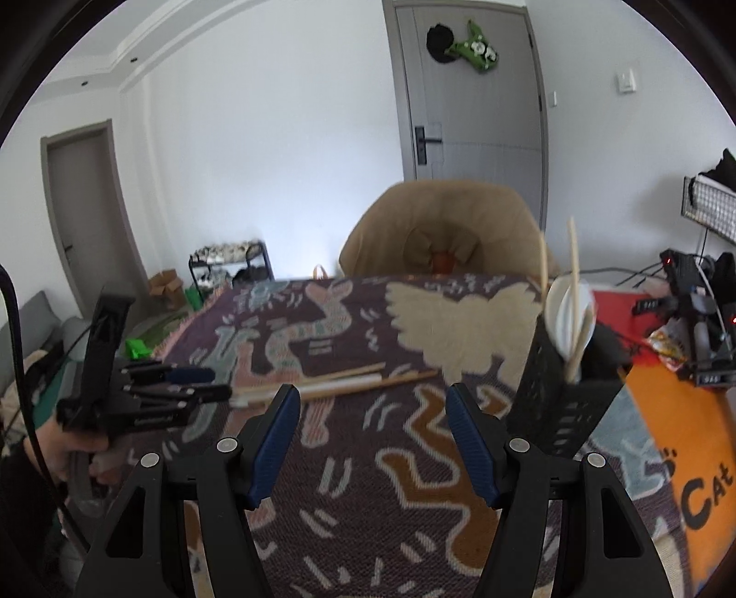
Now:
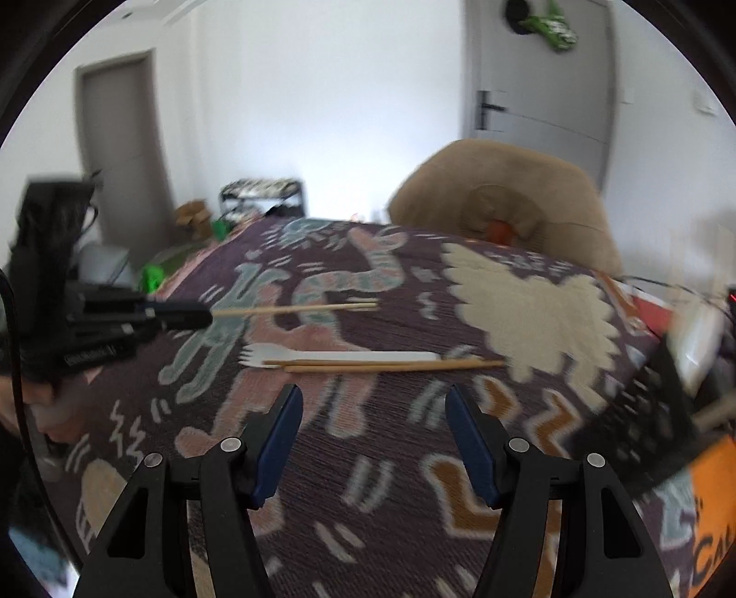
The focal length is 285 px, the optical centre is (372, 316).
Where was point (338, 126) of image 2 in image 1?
[289, 184]
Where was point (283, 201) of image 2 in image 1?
[248, 263]
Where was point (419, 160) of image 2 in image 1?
[369, 205]
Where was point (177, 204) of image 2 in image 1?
[148, 275]
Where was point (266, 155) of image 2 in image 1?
[226, 220]
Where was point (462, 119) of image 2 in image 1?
[402, 157]
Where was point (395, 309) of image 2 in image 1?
[347, 347]
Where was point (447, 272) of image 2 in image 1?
[389, 309]
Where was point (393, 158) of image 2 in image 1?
[344, 207]
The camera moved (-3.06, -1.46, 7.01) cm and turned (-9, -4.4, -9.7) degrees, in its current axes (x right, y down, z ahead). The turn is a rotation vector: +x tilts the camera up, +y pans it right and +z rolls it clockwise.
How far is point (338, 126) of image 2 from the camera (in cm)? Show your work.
In image 1: (289, 184)
Lens distortion: too large to triangulate
Depth ≈ 140.2 cm
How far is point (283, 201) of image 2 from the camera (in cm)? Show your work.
In image 1: (248, 263)
Lens distortion: too large to triangulate
Depth ≈ 164.8 cm
